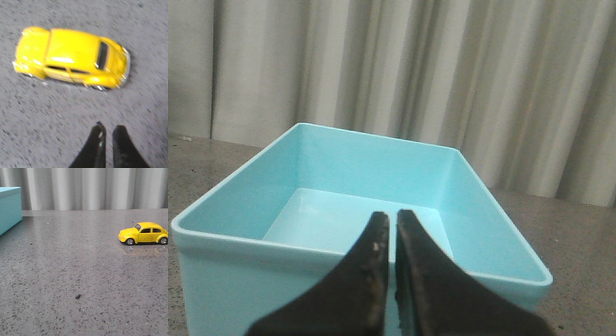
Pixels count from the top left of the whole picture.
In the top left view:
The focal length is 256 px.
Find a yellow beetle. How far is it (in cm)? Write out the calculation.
Position in the image: (72, 57)
Opposite edges: (16, 47), (129, 67)
Size in pixels = sqrt((129 - 16)^2 + (67 - 47)^2) = 115 px
Physical size: about 10.9 cm
Distance = focal length * physical size / size in pixels = 256 * 10.9 / 115 = 24.3 cm
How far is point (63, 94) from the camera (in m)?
0.252
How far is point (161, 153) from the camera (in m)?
0.230
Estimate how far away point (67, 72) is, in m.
0.230
